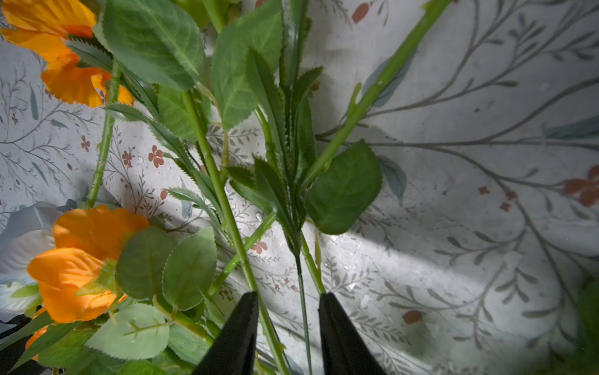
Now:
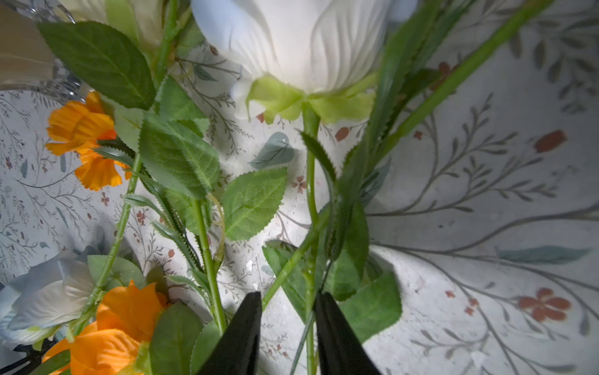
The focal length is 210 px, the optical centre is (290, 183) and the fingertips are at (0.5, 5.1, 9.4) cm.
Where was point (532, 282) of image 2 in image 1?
[584, 161]
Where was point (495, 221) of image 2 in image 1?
[544, 92]
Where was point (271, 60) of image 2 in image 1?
out of view
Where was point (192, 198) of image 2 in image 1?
[179, 91]
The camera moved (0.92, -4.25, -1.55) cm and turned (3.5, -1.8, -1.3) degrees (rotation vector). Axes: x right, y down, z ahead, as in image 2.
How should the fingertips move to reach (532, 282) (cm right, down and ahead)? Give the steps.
Match in image 1: (584, 161)
Lens distortion: small
Without the rotation = (584, 161) rotated by (-3.5, 1.8, 1.3) degrees = (604, 180)
Shift in y = 180 - 282 = -102 px
Pixels from centre = 180 - 183 = -3 px
Depth = (focal length * move down - pixels from centre * move ahead) / shift = (210 * (-4.25) - (-3) * (-1.55)) / (-102) = (-892.5 - 4.65) / (-102) = -897.15 / (-102) = 8.8 cm
Right of the camera ~ 10.2 cm
Down from the camera ~ 3.9 cm
From the fingertips = (right, down, depth) - fingertips = (10.2, 3.9, 8.8) - (0.5, 5.1, 9.4) = (9.7, -1.2, -0.6) cm
Between the fingers? no
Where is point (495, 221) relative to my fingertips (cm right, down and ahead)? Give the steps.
Match in image 1: (544, 92)
Lens distortion: small
Without the rotation = (544, 92) rotated by (-3.5, 1.8, 1.3) degrees = (556, 110)
Shift in y = 110 - 221 = -111 px
Pixels from centre = 110 - 183 = -73 px
Depth = (focal length * move down - pixels from centre * move ahead) / shift = (210 * (-4.25) - (-73) * (-1.55)) / (-111) = (-892.5 - 113.15) / (-111) = -1005.65 / (-111) = 9.1 cm
Right of the camera = (x - centre x) * depth / focal length = (495 - 290) * 9.1 / 210 = 8.9 cm
Down from the camera = (y - centre y) * depth / focal length = (221 - 183) * 9.1 / 210 = 1.6 cm
From the fingertips = (right, down, depth) - fingertips = (8.9, 1.6, 9.1) - (0.5, 5.1, 9.4) = (8.4, -3.5, -0.3) cm
Between the fingers? no
